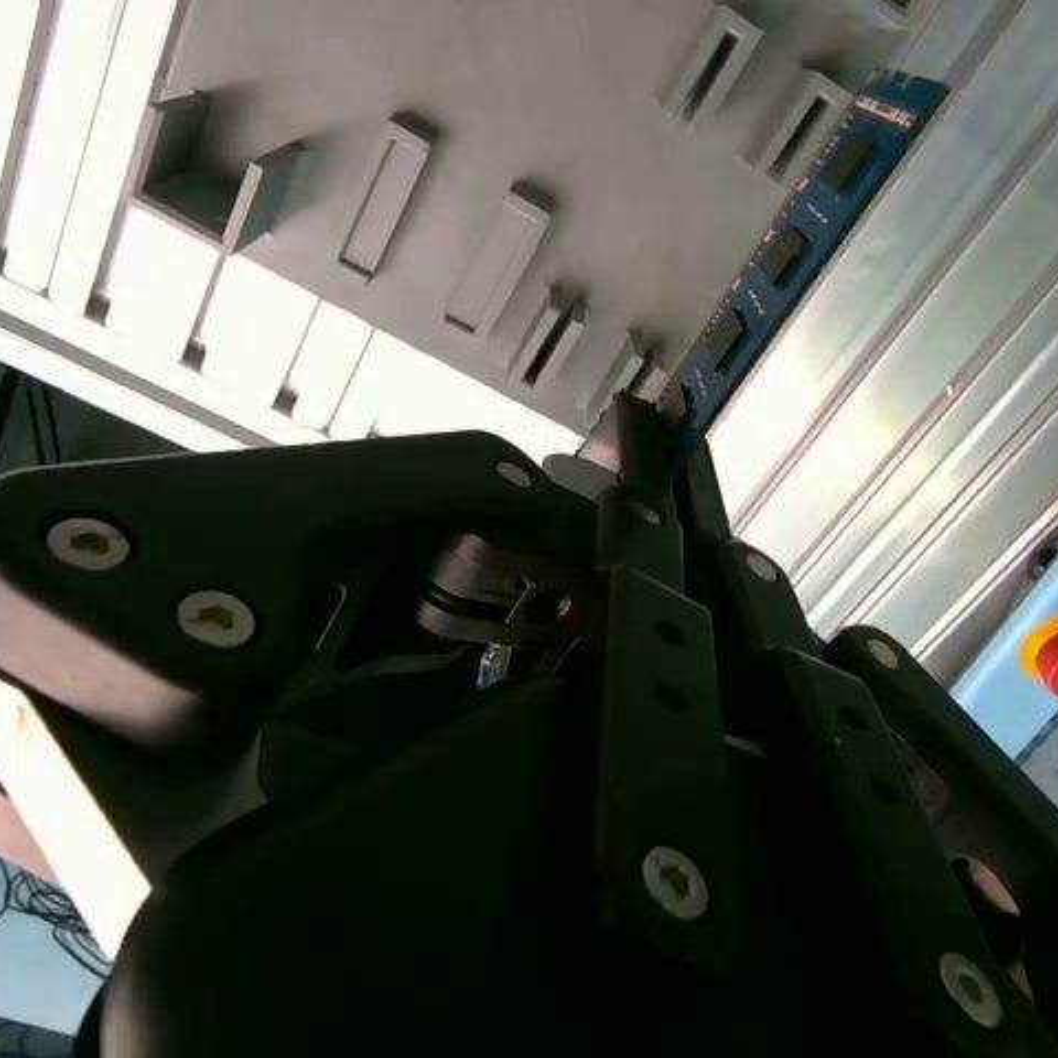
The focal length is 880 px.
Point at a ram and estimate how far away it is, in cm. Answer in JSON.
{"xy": [801, 221], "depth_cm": 14.7}
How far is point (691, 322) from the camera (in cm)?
34.0
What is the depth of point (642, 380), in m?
0.333
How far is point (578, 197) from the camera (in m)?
0.315
